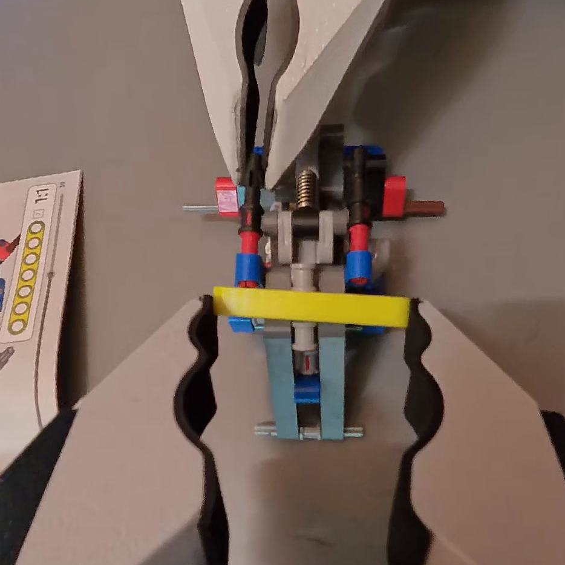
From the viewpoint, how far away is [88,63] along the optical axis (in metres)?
0.263

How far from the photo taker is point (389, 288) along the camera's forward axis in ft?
0.634

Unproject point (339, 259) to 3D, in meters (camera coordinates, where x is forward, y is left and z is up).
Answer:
(0.153, -0.018, 0.005)

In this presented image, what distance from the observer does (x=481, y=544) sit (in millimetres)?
62

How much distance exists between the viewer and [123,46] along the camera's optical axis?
0.264 m

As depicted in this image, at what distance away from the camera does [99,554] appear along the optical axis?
0.063 meters

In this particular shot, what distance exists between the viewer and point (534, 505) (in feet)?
0.223

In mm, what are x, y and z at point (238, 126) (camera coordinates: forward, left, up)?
(148, 12, 42)

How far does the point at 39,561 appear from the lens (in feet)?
0.207

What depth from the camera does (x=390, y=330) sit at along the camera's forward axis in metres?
0.186

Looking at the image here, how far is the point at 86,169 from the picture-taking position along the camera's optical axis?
0.239 metres

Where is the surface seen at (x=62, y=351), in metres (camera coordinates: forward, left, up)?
(0.205, 0.090, -0.031)
